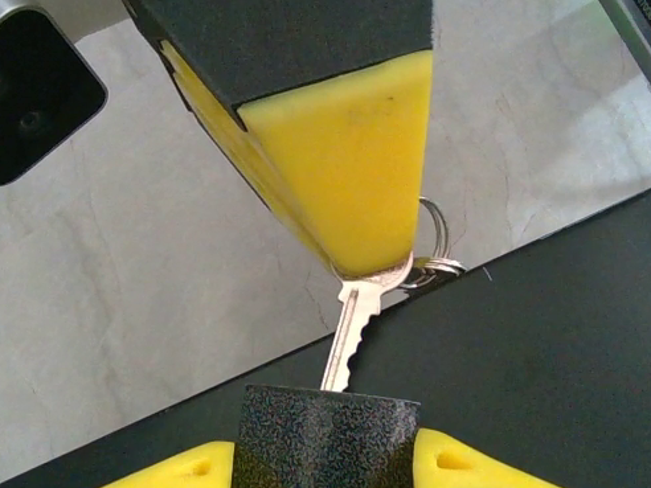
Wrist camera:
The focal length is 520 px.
1. Identify whichever of the black box at column 563, row 352 and the padlock at column 322, row 478 lies farther from the camera.
The black box, it's more distant.
2. Identify whichever of the spot at pixel column 310, row 85 and the spot at pixel column 610, row 169 lies farther from the camera.
The spot at pixel column 610, row 169, it's more distant.
3. Identify whichever of the spot at pixel column 93, row 124 and the spot at pixel column 646, row 484 lies farther from the camera.
The spot at pixel column 93, row 124, it's more distant.
4. Identify whichever of the spot at pixel column 322, row 396 and the spot at pixel column 87, row 169 lies farther from the camera.
The spot at pixel column 87, row 169, it's more distant.
5. Guess how far the spot at pixel column 0, row 56 is from the lens. Report lengths in centimetres.
11.5 cm or so.
6. how far away is the padlock at column 322, row 478 from the black box at column 563, row 352
Report lengths in centimetres.
Just about 5.6 cm.
